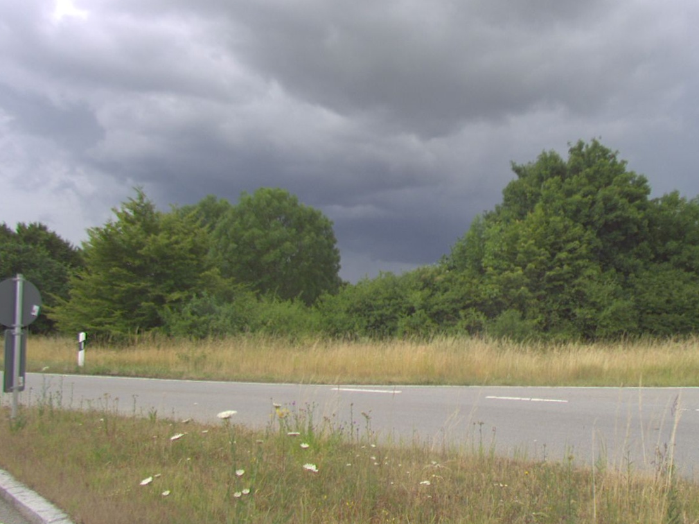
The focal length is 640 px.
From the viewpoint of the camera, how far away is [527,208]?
32.7 m

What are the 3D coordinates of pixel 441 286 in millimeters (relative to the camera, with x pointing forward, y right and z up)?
(27824, 4058, -1040)

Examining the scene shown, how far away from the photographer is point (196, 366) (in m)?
18.9

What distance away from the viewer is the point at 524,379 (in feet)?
50.5

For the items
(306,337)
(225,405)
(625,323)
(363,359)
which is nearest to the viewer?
(225,405)

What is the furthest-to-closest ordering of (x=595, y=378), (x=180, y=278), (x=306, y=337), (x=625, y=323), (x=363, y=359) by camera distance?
1. (x=180, y=278)
2. (x=625, y=323)
3. (x=306, y=337)
4. (x=363, y=359)
5. (x=595, y=378)

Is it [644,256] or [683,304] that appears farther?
[644,256]

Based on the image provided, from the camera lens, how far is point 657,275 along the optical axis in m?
28.1

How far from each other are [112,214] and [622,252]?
22693 mm

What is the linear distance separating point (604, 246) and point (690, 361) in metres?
13.3

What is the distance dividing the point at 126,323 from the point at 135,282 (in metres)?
1.80

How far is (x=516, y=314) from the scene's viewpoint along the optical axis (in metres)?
26.3

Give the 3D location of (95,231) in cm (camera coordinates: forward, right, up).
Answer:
(2587, -970, 110)

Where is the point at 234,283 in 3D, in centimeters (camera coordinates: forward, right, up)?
(3256, -566, -106)

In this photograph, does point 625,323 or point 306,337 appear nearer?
point 306,337

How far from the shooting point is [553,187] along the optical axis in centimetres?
2883

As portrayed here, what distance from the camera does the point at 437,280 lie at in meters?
27.6

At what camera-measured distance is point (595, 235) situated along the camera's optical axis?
27.7m

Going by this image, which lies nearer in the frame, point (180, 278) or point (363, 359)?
point (363, 359)

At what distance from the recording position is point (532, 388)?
13.2 m

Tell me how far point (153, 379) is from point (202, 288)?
11821mm

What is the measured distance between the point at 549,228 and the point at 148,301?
1741cm

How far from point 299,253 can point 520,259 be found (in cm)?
1243
